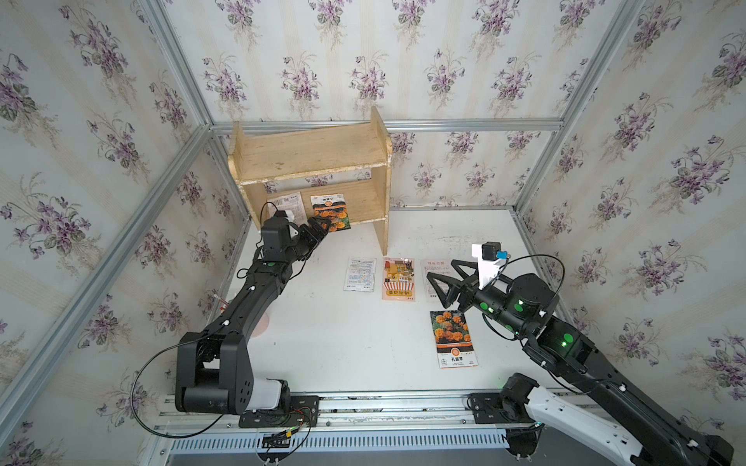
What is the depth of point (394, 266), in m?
1.04
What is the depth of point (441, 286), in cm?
98.6
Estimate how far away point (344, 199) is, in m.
0.96
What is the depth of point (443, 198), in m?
1.25
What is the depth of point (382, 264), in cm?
104.9
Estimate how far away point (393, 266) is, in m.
1.04
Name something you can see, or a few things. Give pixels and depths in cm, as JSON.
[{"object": "white printed seed packet", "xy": [361, 271], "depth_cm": 102.7}]
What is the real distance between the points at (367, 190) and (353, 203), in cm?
7.7
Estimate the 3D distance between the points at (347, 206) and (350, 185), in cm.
9.1
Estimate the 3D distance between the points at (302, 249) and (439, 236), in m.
0.60
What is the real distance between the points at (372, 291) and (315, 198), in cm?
37.1
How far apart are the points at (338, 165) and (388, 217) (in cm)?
25.8
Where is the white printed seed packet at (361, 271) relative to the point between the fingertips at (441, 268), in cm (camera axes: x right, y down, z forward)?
-19.9, 5.7, 38.1
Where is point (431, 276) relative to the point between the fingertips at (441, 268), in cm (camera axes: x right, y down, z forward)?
-3.0, 1.2, -4.2
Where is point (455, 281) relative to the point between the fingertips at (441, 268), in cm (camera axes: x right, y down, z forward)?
0.5, 1.5, -9.6
